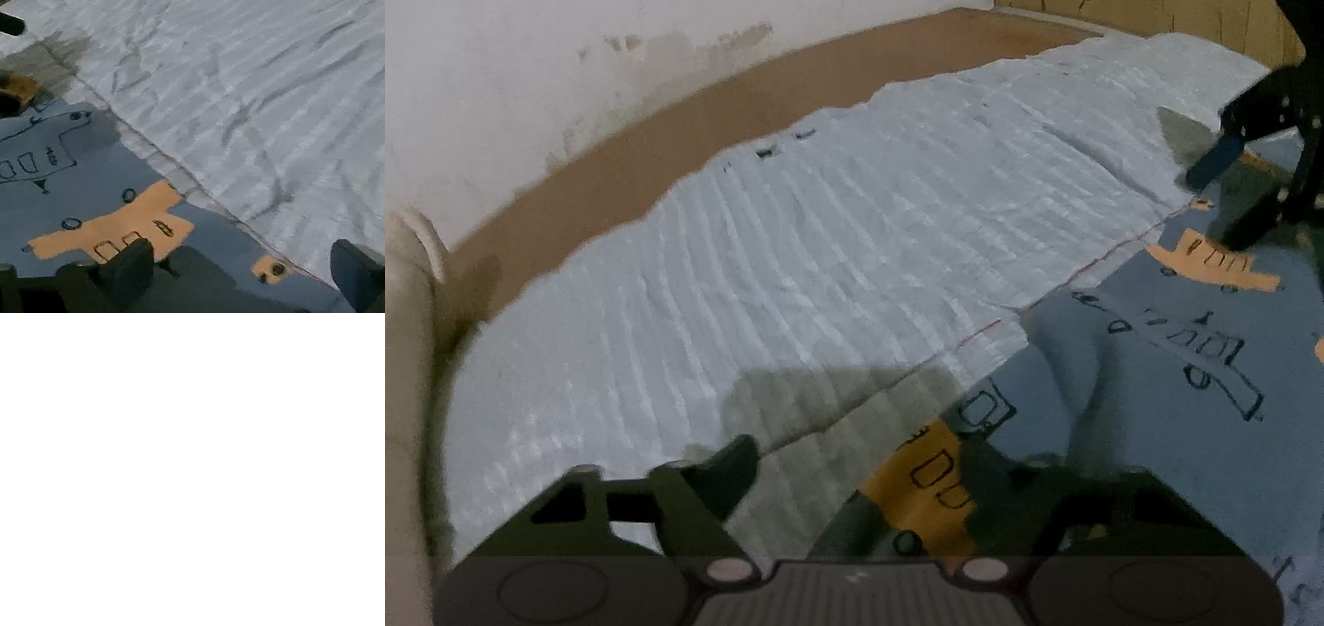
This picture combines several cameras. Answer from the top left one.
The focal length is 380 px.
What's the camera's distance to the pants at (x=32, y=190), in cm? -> 18.9
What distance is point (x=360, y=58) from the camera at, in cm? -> 25.6
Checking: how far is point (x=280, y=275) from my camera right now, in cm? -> 16.2
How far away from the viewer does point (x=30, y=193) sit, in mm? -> 187
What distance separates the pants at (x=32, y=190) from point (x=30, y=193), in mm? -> 3
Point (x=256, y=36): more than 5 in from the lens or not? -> yes
